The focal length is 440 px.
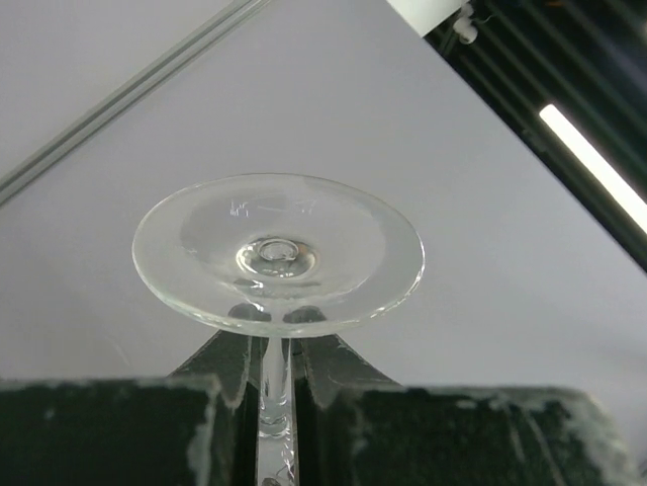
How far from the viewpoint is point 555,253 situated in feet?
2.383

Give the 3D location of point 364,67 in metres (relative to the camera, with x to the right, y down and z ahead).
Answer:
(0.070, -0.308, 0.774)

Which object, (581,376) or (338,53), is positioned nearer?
(581,376)

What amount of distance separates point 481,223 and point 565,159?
5.878 ft

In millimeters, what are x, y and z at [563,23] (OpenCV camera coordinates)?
(982, -900, 1867)

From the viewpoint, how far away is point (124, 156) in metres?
0.759

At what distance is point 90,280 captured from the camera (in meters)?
0.729

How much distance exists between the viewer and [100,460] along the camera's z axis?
0.029 m

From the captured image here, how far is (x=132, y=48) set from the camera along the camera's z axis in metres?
0.705

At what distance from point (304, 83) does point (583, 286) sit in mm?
568

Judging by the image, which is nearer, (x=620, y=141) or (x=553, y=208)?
(x=553, y=208)

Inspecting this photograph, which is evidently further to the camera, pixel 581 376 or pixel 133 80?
pixel 133 80

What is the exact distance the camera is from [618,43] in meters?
1.730

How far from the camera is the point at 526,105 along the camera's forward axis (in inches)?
88.70

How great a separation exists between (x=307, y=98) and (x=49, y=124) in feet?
1.462

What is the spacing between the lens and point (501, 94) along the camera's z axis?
2.353 m

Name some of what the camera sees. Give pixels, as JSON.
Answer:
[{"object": "stem", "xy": [278, 390]}]

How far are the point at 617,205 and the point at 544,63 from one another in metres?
0.741
